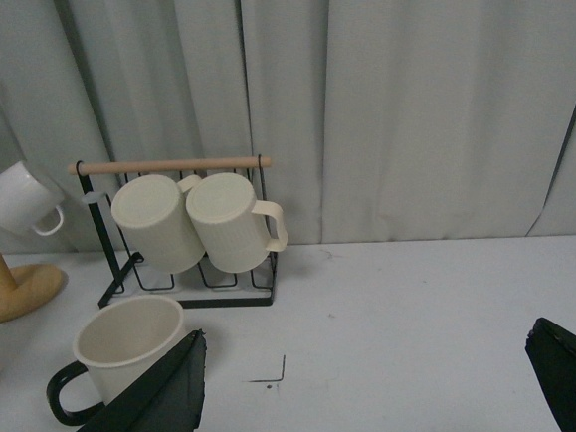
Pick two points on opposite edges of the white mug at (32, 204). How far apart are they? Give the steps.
Actual span ≈ 8.0 cm
Edges: (32, 165), (32, 228)
Apparent span = 228 − 165 = 63 px
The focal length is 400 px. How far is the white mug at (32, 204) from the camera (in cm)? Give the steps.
Distance = focal length × actual span / apparent span = 400 × 8.0 / 63 = 50.8 cm
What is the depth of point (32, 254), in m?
0.65
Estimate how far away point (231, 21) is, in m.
0.44
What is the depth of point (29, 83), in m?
0.47
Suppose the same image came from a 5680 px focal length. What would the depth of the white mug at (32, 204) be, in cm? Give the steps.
Distance = focal length × actual span / apparent span = 5680 × 8.0 / 63 = 721.3 cm
